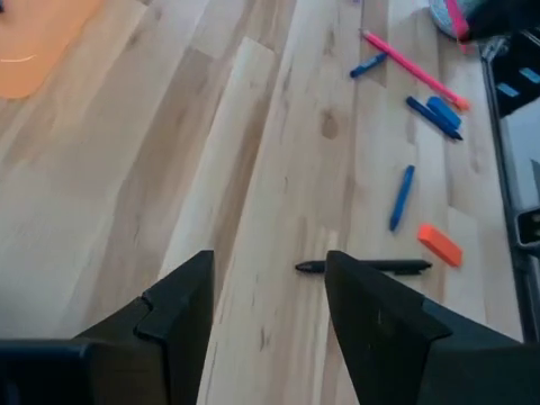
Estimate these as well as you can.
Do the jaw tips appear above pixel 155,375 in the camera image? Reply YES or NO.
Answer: YES.
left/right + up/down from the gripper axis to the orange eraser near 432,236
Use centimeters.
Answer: It's 17.3 cm to the right and 9.3 cm down.
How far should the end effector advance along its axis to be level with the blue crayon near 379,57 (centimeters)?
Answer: It's 37.6 cm.
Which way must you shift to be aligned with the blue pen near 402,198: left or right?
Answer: Right, no doubt.
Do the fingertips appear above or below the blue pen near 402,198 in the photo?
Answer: The fingertips appear below the blue pen near 402,198 in the photo.
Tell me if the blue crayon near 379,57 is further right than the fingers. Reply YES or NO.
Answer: YES.
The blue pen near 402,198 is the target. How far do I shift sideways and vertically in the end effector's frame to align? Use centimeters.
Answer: To line the gripper up with the blue pen near 402,198 in its own frame, it should move 14.5 cm to the right and 6.0 cm down.
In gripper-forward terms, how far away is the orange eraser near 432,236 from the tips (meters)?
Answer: Around 0.225 m to go.
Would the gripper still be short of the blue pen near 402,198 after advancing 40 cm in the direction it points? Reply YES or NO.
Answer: NO.
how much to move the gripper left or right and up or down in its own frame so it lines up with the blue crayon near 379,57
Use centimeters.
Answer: To line the gripper up with the blue crayon near 379,57 in its own frame, it should move 15.3 cm to the right and 7.4 cm up.
